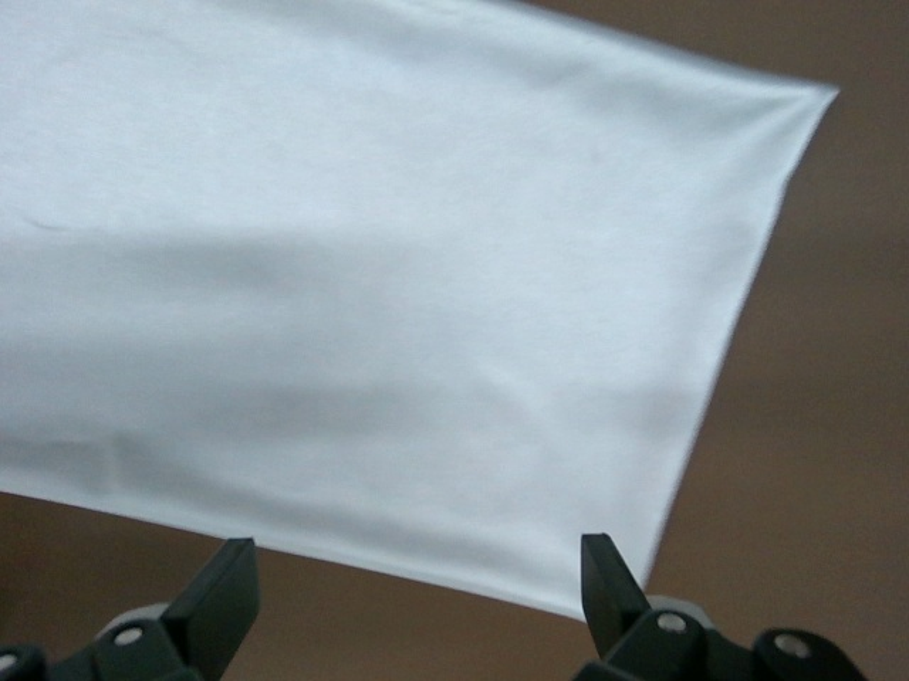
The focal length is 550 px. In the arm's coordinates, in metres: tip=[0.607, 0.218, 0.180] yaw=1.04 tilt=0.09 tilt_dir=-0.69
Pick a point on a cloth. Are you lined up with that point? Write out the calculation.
Cloth: at (374, 283)
Going straight down, the gripper lands at: (441, 382)
Gap right in the image ≈ -0.038 m
Gap up in the image ≈ 0.061 m
Image right, in the arm's axes = (cos(yaw), sin(yaw)) = (cos(1.04), sin(1.04)) = (0.506, 0.862)
Image up, in the arm's axes = (-sin(yaw), cos(yaw)) = (-0.862, 0.506)
Move = gap right × image right + gap up × image up = -0.038 × (0.506, 0.862) + 0.061 × (-0.862, 0.506) = (-0.072, -0.002) m
Target = tip + move = (0.607, 0.218) + (-0.072, -0.002) = (0.535, 0.216) m
Length of the move = √((-0.072)² + (-0.002)²) = 0.072 m
Lined up (within 0.02 m)? 0.072 ≥ 0.02, so no
